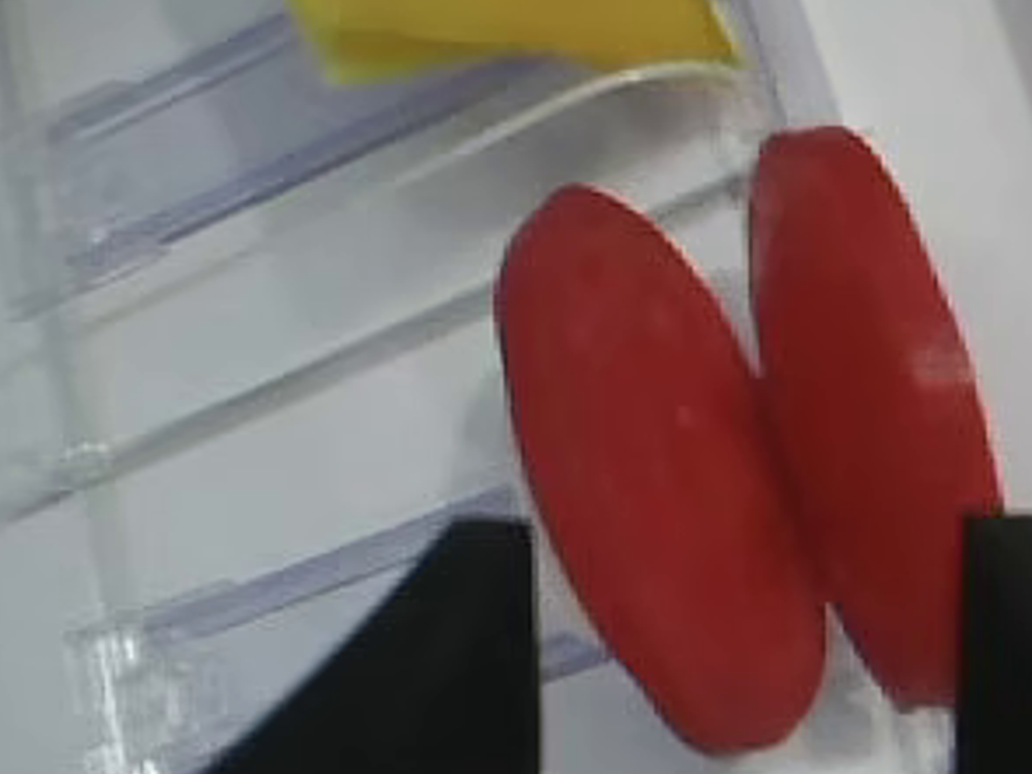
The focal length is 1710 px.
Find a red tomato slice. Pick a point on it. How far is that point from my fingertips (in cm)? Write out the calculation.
Where the fingertips would meet: at (750, 637), depth ~ 12.1 cm
Red tomato slice: at (634, 394), depth ~ 24.3 cm
Forward = object depth - fingertip depth = 24.3 - 12.1 = 12.2 cm
Right of the fingertips ~ -1.5 cm
Down from the fingertips ~ -0.6 cm
Distance = sqrt(forward**2 + right**2 + down**2) = sqrt(12.2**2 + (-1.5)**2 + (-0.6)**2) = 12.3 cm
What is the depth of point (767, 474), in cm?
27.3
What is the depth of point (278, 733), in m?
0.087
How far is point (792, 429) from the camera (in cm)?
25.1
